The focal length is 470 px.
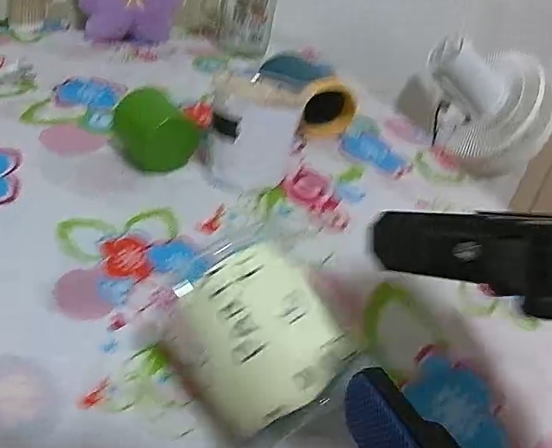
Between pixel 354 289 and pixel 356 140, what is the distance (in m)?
0.23

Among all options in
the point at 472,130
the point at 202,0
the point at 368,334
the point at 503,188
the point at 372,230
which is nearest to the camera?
the point at 372,230

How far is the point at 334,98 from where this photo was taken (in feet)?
1.55

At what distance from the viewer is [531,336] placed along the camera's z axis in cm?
30.4

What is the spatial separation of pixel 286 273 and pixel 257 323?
2.3cm

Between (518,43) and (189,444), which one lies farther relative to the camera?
(518,43)

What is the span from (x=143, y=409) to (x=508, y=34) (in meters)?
1.19

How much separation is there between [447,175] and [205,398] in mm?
371

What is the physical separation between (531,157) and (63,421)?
2.801 ft

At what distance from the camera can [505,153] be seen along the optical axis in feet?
2.57

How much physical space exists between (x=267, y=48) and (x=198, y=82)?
0.23 m

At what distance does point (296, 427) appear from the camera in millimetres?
202

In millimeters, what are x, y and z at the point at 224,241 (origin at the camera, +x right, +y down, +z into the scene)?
(-32, 11, 293)

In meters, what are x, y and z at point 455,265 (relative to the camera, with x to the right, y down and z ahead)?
(0.051, 0.011, 0.125)

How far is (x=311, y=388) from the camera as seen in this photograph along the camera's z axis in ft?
0.53

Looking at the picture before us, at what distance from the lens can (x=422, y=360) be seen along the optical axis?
258mm

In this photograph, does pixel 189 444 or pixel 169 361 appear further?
pixel 169 361

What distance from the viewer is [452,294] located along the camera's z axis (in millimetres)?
316

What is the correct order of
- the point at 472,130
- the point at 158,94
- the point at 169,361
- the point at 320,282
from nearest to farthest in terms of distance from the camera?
the point at 169,361 → the point at 320,282 → the point at 158,94 → the point at 472,130

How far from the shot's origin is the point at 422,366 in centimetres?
25.4

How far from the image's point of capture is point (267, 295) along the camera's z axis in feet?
0.57

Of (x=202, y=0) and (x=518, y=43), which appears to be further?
(x=518, y=43)

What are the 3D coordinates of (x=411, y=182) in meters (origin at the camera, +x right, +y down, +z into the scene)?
(0.131, -0.039, 0.436)
